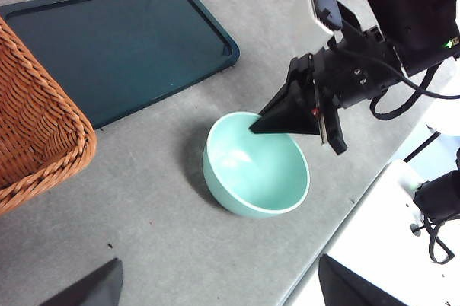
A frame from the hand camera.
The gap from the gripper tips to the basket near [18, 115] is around 11 in.
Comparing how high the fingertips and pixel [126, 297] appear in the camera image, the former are higher.
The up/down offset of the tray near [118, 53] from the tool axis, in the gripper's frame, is 3 in up.
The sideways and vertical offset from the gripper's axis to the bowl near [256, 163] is 2 in right and 2 in down.
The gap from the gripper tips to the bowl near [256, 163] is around 12 in.
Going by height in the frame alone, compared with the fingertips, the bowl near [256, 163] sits higher.
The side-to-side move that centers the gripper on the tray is 5 in left.
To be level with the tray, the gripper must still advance 13 in.
